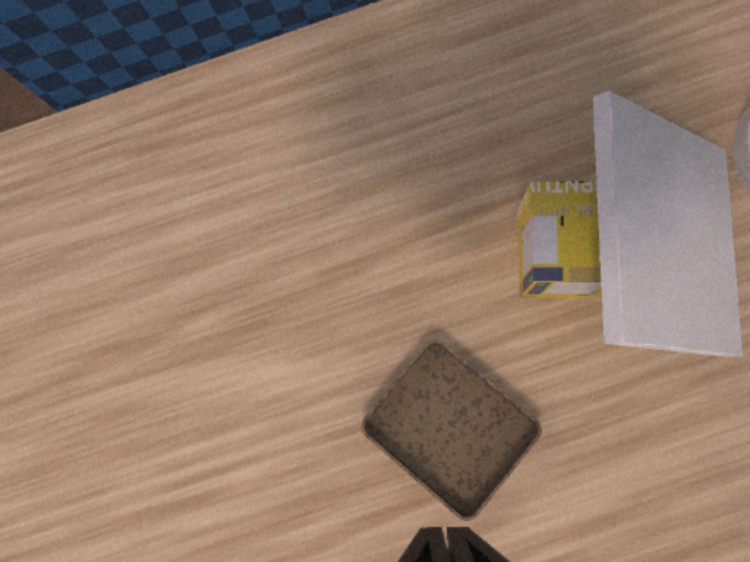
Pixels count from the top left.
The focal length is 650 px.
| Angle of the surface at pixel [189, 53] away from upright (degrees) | 0 degrees |
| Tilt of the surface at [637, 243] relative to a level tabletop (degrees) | 42 degrees |
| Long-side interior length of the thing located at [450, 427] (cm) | 7.1 centimeters |
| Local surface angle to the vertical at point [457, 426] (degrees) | 90 degrees |
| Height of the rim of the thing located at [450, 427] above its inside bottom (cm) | 1.5 centimeters |
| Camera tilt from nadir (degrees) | 11 degrees |
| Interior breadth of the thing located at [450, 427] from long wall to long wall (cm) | 6.0 centimeters |
